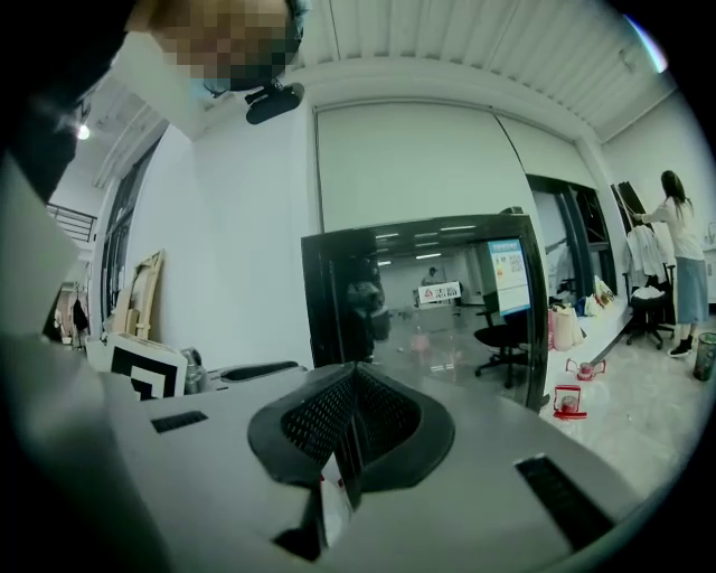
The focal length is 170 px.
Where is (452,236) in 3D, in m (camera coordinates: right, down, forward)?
(0.138, -0.069, 0.227)

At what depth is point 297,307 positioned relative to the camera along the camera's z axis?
85.1 cm

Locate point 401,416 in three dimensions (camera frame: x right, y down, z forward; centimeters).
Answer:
(2.0, 6.3, 6.7)

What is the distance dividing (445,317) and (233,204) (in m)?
1.316

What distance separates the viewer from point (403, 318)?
22.4 cm

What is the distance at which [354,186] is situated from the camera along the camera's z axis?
1037 mm

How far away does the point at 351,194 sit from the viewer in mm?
1032

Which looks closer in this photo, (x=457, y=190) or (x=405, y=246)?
(x=405, y=246)

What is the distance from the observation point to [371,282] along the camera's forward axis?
23.0cm

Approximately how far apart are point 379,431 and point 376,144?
1.508 metres

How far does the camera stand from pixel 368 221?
101.1 centimetres

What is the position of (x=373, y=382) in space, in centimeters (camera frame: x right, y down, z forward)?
(0.8, 5.7, 8.9)

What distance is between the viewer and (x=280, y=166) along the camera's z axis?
91.2 cm

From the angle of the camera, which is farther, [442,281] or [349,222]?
[349,222]

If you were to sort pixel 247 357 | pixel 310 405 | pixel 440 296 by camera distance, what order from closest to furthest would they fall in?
pixel 310 405 → pixel 440 296 → pixel 247 357

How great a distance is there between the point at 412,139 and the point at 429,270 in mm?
1434

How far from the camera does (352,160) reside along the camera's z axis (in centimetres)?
105.8

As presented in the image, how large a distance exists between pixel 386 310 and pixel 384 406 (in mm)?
152

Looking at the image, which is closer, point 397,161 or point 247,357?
point 247,357

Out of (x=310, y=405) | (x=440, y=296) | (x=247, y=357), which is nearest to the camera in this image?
(x=310, y=405)

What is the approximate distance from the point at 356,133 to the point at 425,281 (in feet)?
4.824

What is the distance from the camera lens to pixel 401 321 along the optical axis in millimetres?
224

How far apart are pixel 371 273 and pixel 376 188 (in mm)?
1012
